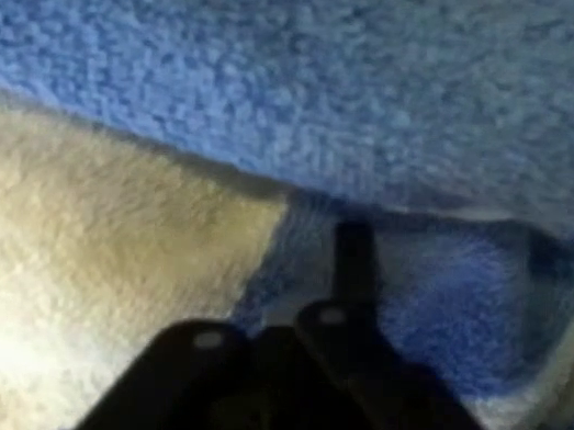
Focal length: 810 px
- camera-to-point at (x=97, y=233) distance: 14.5 cm
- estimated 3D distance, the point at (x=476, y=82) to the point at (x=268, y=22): 3.2 cm
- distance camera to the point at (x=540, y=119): 11.4 cm
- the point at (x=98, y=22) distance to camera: 11.9 cm
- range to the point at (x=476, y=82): 11.4 cm
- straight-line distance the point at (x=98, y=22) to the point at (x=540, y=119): 6.6 cm
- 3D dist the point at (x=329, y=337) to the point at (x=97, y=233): 4.8 cm
